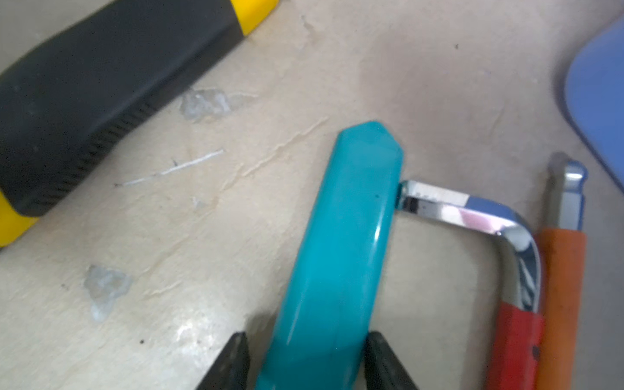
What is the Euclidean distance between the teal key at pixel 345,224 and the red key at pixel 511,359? 0.064m.
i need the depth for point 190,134 0.105m.
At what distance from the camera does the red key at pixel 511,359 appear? 0.092m.
